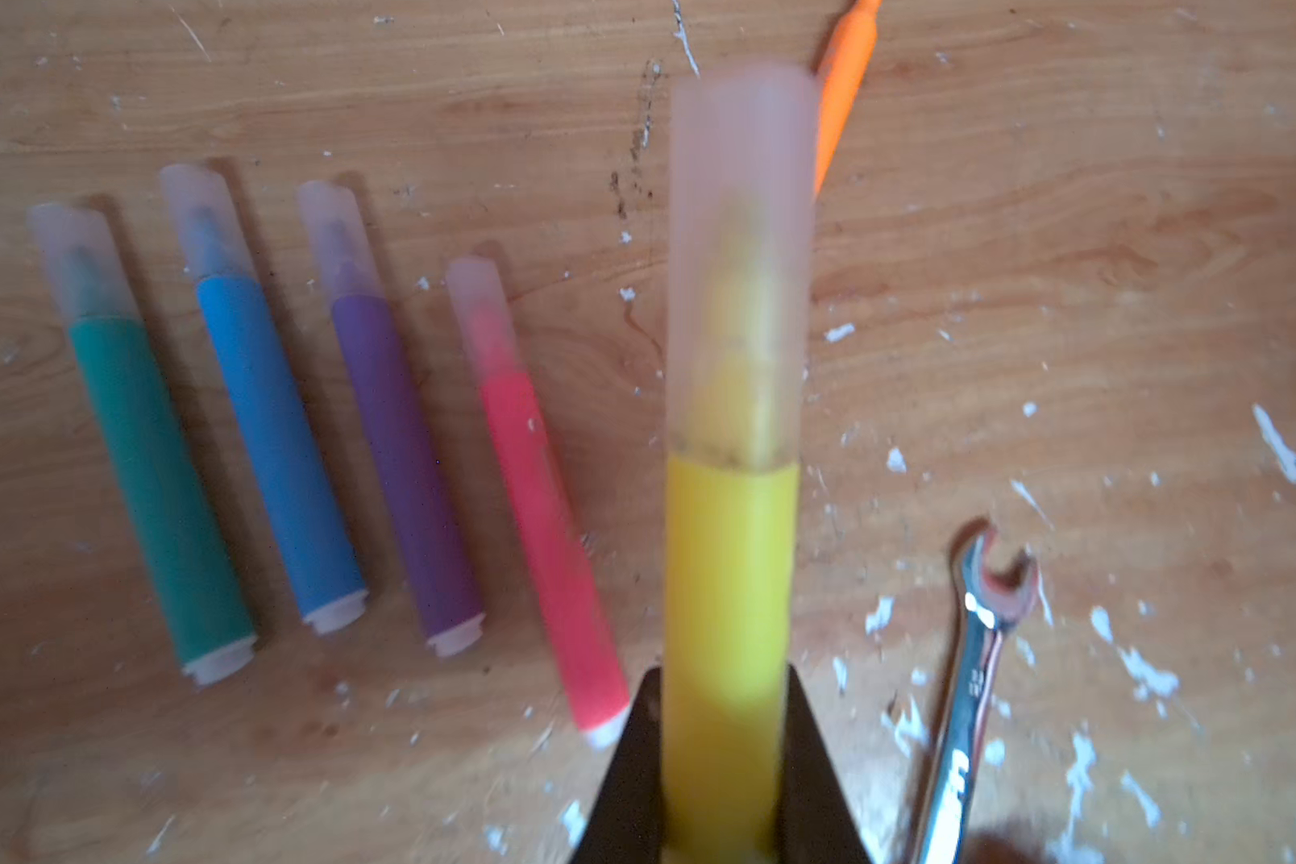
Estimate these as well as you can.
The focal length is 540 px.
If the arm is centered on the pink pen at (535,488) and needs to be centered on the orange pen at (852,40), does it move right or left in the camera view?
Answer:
right
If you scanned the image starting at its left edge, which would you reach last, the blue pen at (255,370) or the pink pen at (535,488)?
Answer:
the pink pen
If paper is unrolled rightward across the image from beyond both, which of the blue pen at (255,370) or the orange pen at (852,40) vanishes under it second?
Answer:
the orange pen
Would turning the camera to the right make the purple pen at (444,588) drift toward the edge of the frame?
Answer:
yes
